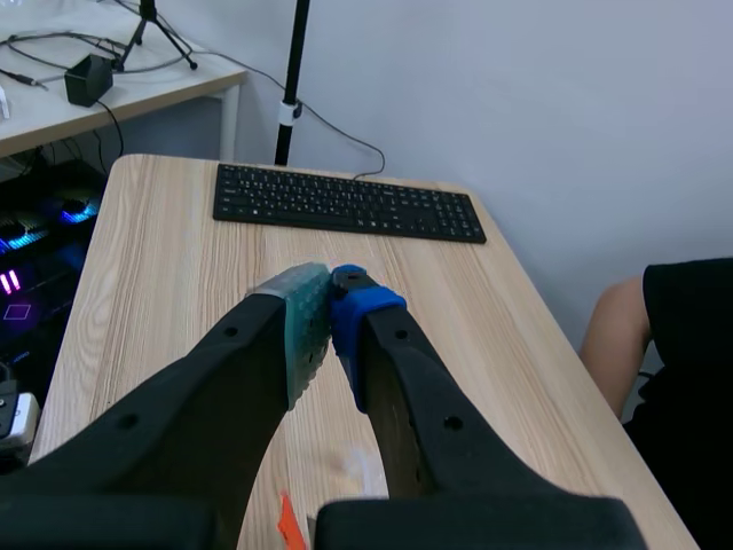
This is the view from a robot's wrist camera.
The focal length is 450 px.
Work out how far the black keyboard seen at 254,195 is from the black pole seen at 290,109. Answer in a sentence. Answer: A straight line from the black keyboard seen at 254,195 to the black pole seen at 290,109 would be 18.7 cm long.
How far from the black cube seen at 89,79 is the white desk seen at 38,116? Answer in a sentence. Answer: The straight-line distance between the white desk seen at 38,116 and the black cube seen at 89,79 is 9.6 cm.
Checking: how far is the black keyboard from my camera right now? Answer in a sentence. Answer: Seen from the camera, the black keyboard lies at a depth of 63.9 cm.
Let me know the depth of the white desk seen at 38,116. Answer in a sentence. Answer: In this image, the depth of the white desk seen at 38,116 is roughly 67.1 cm.
